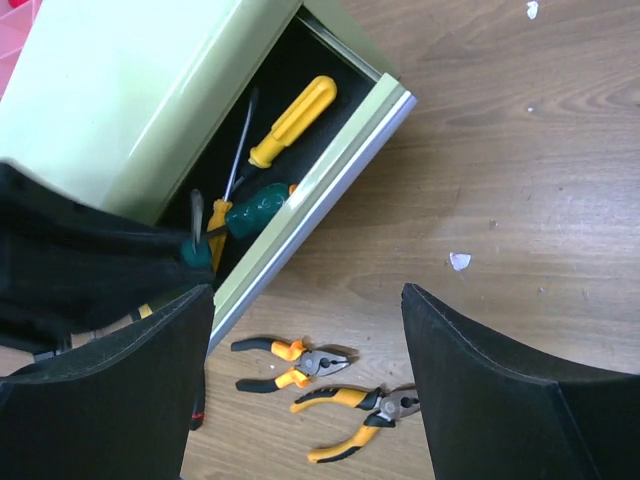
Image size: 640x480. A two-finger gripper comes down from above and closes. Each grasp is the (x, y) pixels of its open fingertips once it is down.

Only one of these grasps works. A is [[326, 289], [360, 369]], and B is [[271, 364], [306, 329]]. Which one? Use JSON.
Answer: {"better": "B", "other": "slips"}

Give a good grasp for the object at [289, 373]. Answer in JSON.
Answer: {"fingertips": [[282, 322], [287, 408]]}

